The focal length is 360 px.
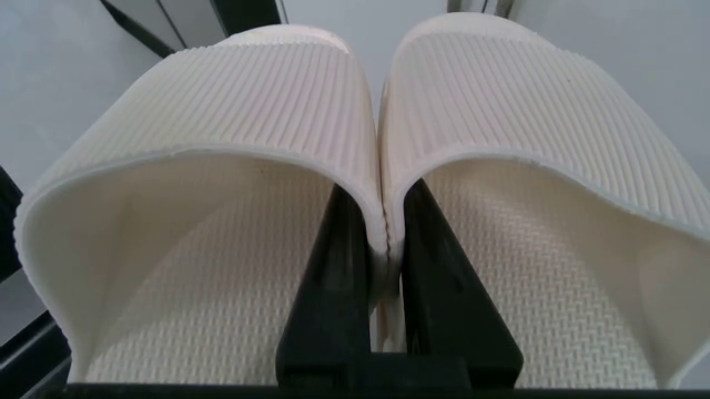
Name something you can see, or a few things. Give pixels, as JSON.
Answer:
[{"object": "white slippers", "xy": [255, 122]}]

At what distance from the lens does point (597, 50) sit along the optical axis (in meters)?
0.279
